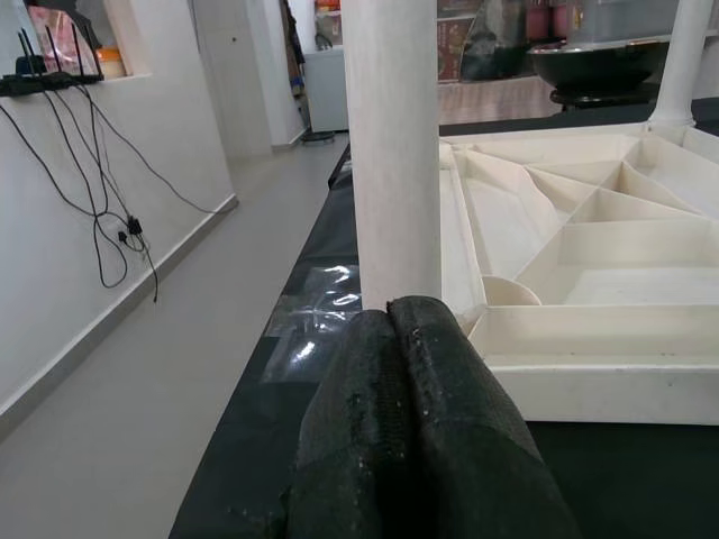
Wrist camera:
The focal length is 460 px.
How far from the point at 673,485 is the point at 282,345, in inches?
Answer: 8.9 inches
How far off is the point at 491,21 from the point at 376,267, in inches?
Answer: 57.9 inches
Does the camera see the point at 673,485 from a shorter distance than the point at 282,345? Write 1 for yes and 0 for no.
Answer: 1
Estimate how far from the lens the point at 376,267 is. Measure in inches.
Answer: 5.7 inches
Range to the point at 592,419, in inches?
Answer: 8.5 inches
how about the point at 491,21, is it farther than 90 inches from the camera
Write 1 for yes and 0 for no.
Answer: 0
